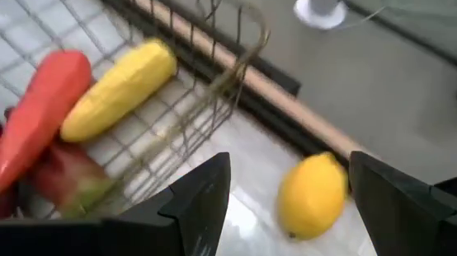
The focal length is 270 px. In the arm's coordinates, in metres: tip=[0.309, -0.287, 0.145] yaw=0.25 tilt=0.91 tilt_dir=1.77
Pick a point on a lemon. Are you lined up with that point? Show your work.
Lemon: at (312, 196)
Spot straight below the gripper: (265, 228)
Gap right in the picture ~ 0.033 m
Gap up in the picture ~ 0.016 m
Picture right, in the arm's axes = (cos(yaw), sin(yaw)) = (cos(0.25), sin(0.25)) = (0.969, 0.247)
Picture up, in the arm's axes = (-sin(yaw), cos(yaw)) = (-0.247, 0.969)
Move = gap right * picture right + gap up * picture up = 0.033 * (0.969, 0.247) + 0.016 * (-0.247, 0.969) = (0.028, 0.024) m
New position = tip + move = (0.309, -0.287) + (0.028, 0.024) = (0.337, -0.263) m
Length of the move = sqrt(0.028**2 + 0.024**2) = 0.037 m
Lined up (within 0.02 m)? 0.037 >= 0.02, so no
